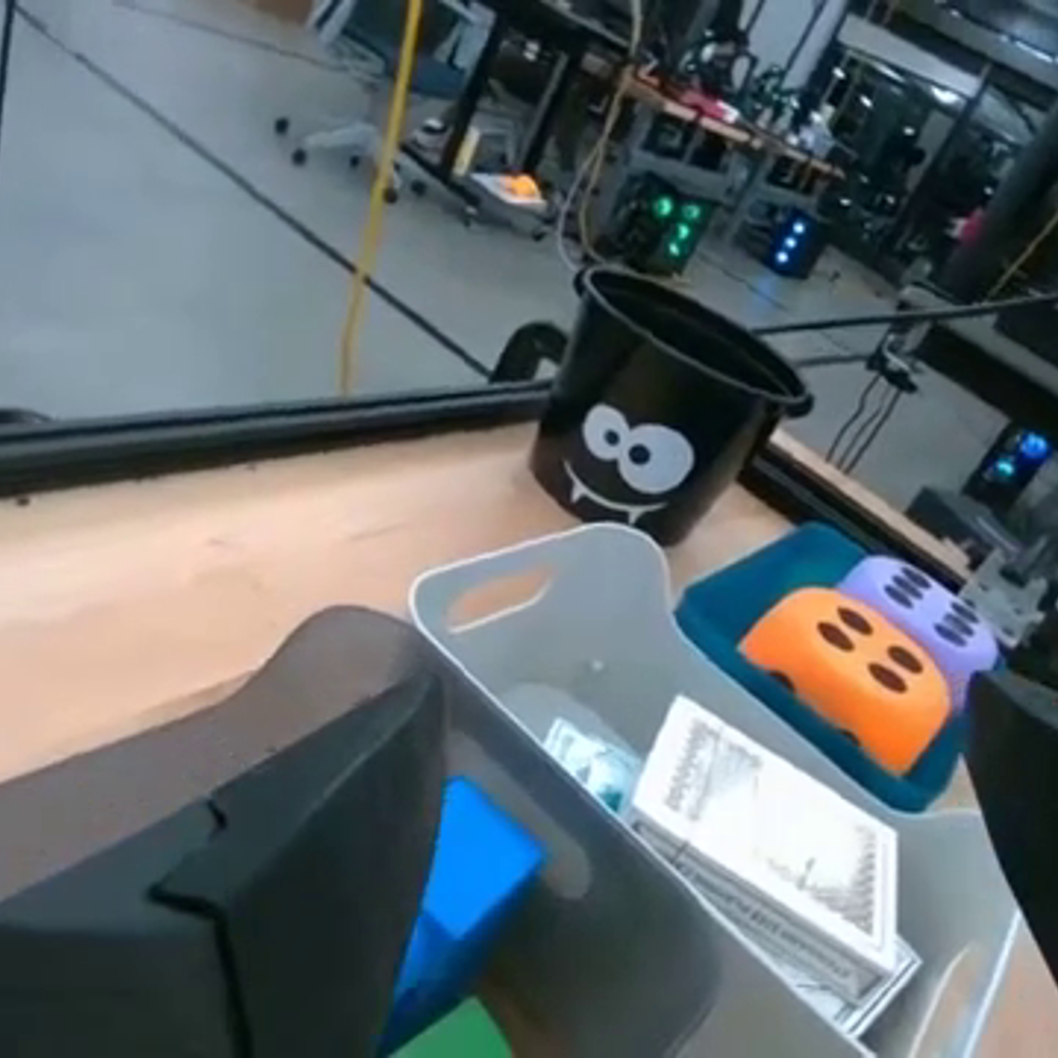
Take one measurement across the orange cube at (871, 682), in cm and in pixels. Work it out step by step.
Actual span ≈ 7.9 cm
Endpoints: (774, 605), (935, 733)
Span in pixels = √((935 - 774)² + (733 - 605)²) = 206 px
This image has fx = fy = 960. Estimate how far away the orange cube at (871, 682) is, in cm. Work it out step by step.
Distance from the camera = focal length × actual span / span in pixels = 960 × 7.9 / 206 = 36.8 cm
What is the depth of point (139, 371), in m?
2.06
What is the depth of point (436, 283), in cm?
321.0
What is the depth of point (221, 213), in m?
3.02
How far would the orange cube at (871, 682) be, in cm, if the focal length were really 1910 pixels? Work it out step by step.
Distance from the camera = focal length × actual span / span in pixels = 1910 × 7.9 / 206 = 73.2 cm
